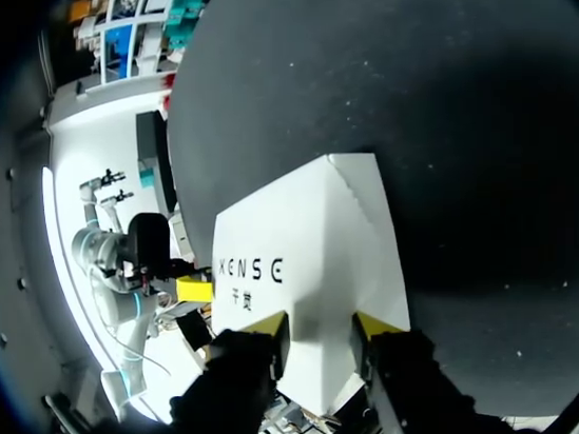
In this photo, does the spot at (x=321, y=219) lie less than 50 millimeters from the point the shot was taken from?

no

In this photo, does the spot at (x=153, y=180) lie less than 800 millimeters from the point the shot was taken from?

no

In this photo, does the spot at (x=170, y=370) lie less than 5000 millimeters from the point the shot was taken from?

yes

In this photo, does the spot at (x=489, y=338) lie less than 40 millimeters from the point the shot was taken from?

no

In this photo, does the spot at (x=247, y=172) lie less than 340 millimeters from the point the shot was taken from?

yes

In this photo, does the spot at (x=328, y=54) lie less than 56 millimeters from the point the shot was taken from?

no

